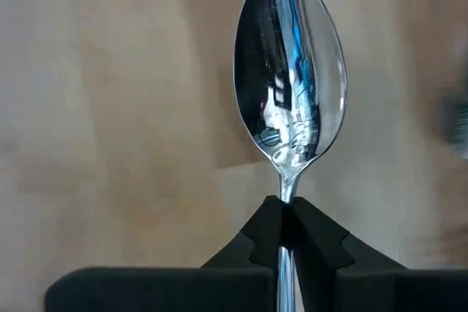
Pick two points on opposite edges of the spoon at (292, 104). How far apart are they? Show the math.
Actual span: about 3.8 cm
Edges: (238, 104), (345, 104)
Span in pixels = 345 - 238 = 107 px
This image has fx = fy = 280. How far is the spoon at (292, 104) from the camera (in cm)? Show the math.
Distance = focal length * actual span / span in pixels = 280 * 3.8 / 107 = 9.9 cm
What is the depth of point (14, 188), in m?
0.103
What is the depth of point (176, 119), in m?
0.117
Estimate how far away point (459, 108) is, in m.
0.151
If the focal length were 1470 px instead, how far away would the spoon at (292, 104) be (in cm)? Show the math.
Distance = focal length * actual span / span in pixels = 1470 * 3.8 / 107 = 52.2 cm
